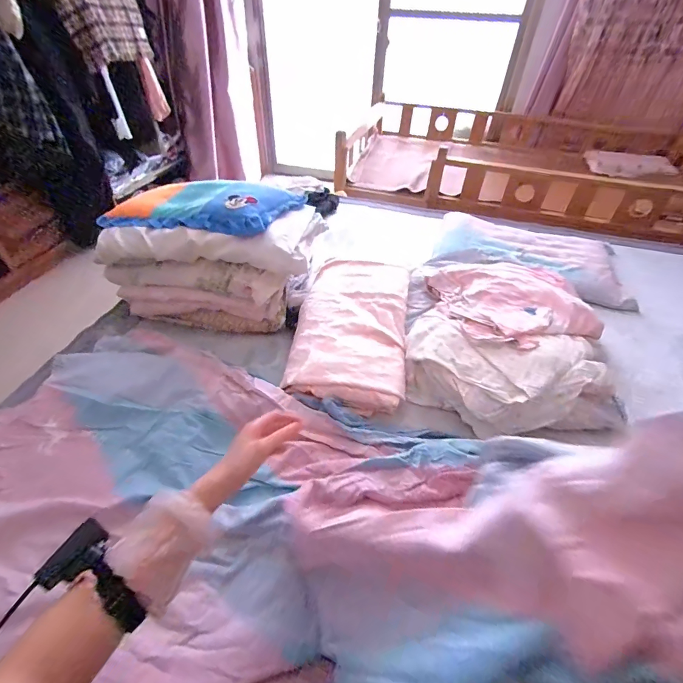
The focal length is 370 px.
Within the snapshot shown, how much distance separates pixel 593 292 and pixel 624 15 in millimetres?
1704

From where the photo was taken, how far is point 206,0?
6.758ft

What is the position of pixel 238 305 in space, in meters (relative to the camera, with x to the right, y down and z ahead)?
(-0.275, -0.097, 0.988)

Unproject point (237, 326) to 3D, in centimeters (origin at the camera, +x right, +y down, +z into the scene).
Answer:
(-28.6, -4.3, 101.5)

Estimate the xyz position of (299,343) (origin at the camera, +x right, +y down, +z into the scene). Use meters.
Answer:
(-0.107, 0.005, 0.936)

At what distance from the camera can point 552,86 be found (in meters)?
2.127

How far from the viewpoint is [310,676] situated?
1.730 feet

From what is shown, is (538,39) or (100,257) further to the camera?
(538,39)

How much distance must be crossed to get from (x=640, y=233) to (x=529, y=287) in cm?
105.9

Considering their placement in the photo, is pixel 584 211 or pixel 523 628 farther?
pixel 584 211

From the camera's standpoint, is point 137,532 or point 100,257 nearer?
point 137,532

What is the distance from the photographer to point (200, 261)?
93.9cm

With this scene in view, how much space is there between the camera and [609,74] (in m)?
2.002

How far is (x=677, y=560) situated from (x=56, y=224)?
100.50 inches

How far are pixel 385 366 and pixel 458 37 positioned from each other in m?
2.360

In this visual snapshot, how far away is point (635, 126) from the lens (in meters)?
2.095

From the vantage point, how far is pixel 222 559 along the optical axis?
636 mm

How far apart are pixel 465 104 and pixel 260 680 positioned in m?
2.850

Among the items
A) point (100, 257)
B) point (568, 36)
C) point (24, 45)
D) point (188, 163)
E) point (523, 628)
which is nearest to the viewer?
point (523, 628)

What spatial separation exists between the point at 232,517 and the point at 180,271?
62.2 centimetres

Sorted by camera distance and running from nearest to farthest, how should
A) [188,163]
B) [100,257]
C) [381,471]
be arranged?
1. [381,471]
2. [100,257]
3. [188,163]

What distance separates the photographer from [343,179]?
1897 millimetres

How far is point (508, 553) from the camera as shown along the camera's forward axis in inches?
14.71
